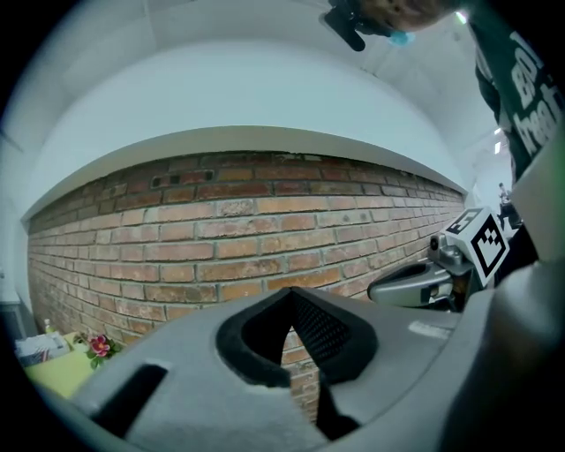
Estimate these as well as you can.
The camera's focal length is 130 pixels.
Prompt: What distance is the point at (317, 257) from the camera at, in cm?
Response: About 38.7 centimetres from the camera.

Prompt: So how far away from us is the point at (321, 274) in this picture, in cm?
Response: 37.8 centimetres or so.

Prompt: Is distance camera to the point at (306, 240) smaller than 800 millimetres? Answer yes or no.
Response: yes

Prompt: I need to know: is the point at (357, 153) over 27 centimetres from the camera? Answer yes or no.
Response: yes

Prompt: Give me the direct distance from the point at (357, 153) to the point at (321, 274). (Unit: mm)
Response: Around 441 millimetres.

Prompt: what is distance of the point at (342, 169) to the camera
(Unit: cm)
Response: Roughly 48.6 centimetres from the viewpoint.

